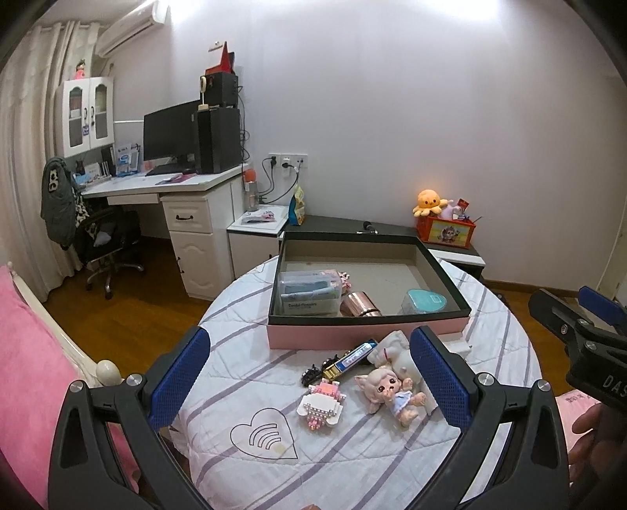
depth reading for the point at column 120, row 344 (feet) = 3.3
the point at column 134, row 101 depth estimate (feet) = 4.2
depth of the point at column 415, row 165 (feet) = 4.2
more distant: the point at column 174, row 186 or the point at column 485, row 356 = point at column 174, row 186
